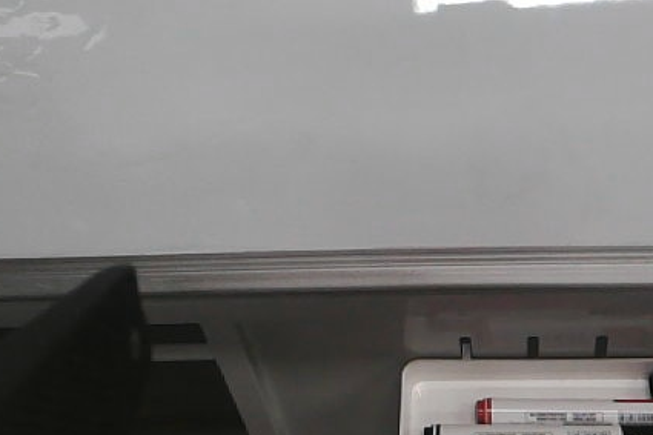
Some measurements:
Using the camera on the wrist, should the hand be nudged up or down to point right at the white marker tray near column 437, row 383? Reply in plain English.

To point straight at the white marker tray near column 437, row 383, the robot's hand shifts in its camera picture down.

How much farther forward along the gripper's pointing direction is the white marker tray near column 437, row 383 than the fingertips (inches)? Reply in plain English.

Only counting the approach direction, the white marker tray near column 437, row 383 is forward of the fingertip plane by 10.5 in.

